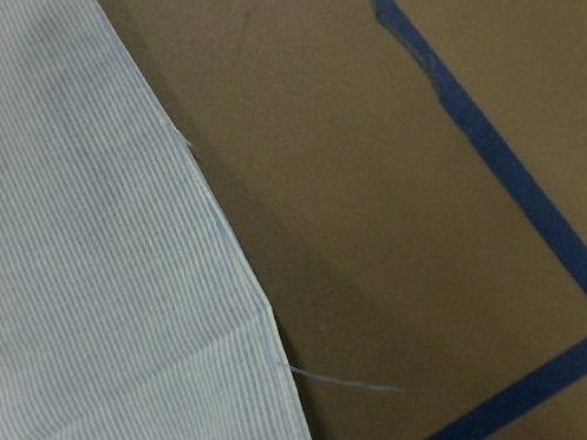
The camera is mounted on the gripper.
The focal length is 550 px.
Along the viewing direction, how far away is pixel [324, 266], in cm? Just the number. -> 20.1
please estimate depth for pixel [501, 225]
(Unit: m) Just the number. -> 0.196
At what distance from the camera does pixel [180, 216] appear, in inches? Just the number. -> 8.3
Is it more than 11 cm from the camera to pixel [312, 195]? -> Yes.
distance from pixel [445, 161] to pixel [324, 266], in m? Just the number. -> 0.058
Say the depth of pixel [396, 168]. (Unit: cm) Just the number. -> 20.4
